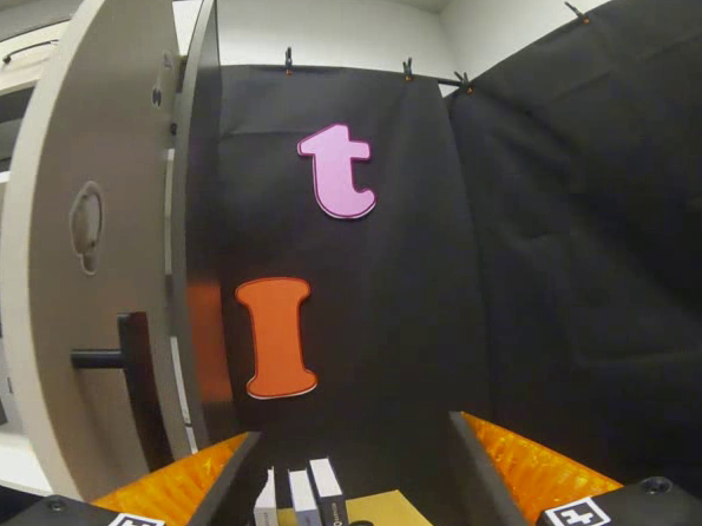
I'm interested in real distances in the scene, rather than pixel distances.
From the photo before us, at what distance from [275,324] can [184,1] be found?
766 mm

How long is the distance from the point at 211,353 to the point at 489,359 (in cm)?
78.7

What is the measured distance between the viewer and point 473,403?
950mm

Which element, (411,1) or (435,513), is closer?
(435,513)

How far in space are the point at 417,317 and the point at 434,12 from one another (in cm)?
218.7

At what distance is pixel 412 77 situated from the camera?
112.9 centimetres

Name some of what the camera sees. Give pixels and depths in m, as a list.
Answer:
- black cloth wall (650, 224): 0.611 m

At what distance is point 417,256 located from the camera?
38.74 inches

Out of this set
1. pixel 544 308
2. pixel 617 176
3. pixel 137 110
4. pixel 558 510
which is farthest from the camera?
pixel 544 308

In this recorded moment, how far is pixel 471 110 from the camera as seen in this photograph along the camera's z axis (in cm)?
109.5

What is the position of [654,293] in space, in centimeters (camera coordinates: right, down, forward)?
(65.2, 6.9, 61.6)

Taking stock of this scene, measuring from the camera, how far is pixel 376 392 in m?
0.901

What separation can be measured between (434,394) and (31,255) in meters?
0.983

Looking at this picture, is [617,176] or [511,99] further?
[511,99]

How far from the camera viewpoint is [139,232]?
26.9 cm

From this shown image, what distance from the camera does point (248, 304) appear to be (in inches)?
33.02

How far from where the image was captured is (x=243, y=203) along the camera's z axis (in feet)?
2.939

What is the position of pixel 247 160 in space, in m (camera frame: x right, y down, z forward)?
(-0.268, -0.301, 0.919)
